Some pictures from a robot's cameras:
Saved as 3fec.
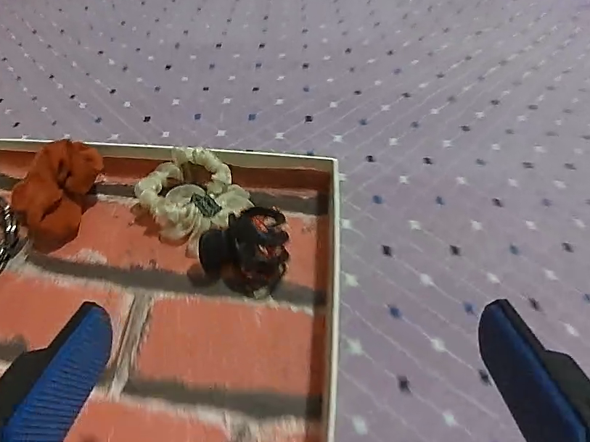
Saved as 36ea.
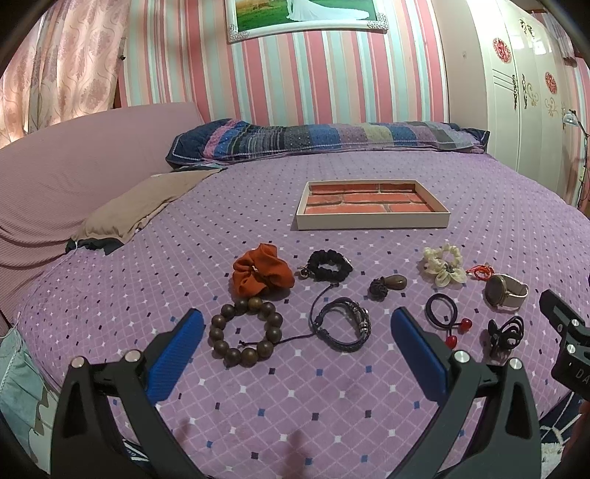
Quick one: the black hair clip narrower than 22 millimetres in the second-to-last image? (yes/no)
no

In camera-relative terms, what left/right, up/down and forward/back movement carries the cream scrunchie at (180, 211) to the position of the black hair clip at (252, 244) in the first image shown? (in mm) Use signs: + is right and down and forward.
(54, 17, -35)

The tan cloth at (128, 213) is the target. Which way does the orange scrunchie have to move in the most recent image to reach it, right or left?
left

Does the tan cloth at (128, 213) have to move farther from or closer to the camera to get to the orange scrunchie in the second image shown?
closer

